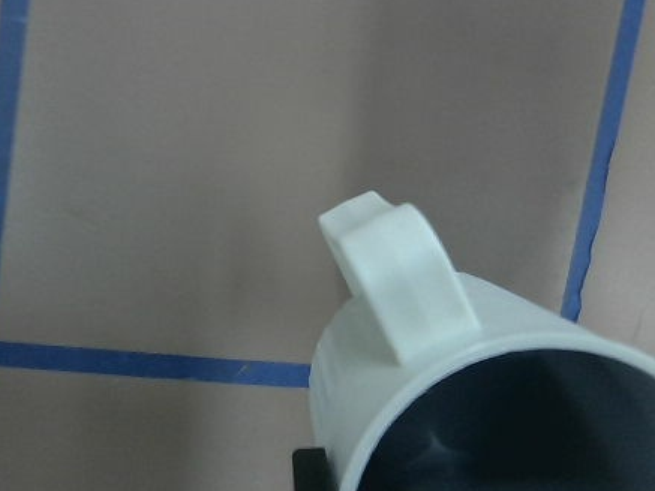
Input: Let me check the distance from point [104, 476] to point [251, 41]. I need it in inches. Tell me briefly.
Output: As the crow flies, point [104, 476] to point [251, 41] is 7.0 in.
Input: Of point [592, 89] and point [432, 367], which one is farther from the camera? Use a full sentence.
Output: Between point [592, 89] and point [432, 367], the one that lies farther from the camera is point [592, 89].
Input: Point [104, 476] is how far from the camera, in inches? Tell me briefly.
Output: Point [104, 476] is at a depth of 10.6 in.
Input: In the actual world, point [403, 306] is how far from point [432, 367], in inches? Tell me briefly.
Output: The 3D distance between point [403, 306] and point [432, 367] comes to 0.6 in.
Input: how far away is point [403, 306] from the camera in this shot
I need it in inches. Tell me briefly.
Output: The scene depth at point [403, 306] is 6.0 in.
Input: Could you estimate how far point [293, 361] is from the camera, in inches? Tell me briefly.
Output: Looking through the camera, point [293, 361] is about 11.1 in away.
Input: What depth does the camera see point [251, 41] at, in inches? Tell me briefly.
Output: Looking through the camera, point [251, 41] is about 10.2 in away.
